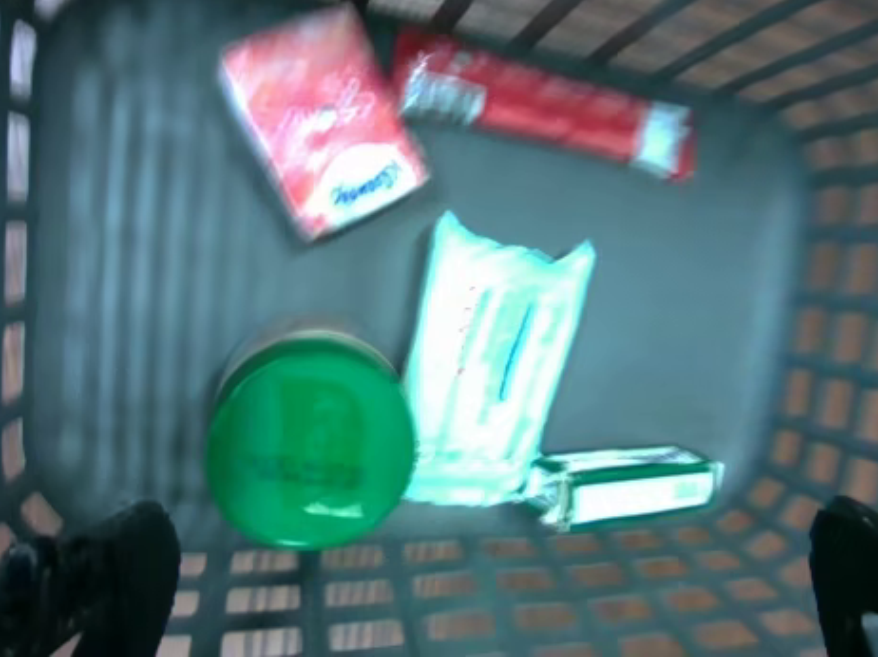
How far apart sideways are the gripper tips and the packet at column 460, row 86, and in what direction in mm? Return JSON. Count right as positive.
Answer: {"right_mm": -15}
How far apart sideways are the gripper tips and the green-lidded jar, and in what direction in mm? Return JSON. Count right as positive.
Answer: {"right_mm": -56}
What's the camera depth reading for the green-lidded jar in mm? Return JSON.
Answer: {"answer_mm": 189}
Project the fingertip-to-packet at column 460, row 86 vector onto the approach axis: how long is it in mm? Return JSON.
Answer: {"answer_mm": 208}
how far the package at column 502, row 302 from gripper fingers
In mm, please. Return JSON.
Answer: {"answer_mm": 173}
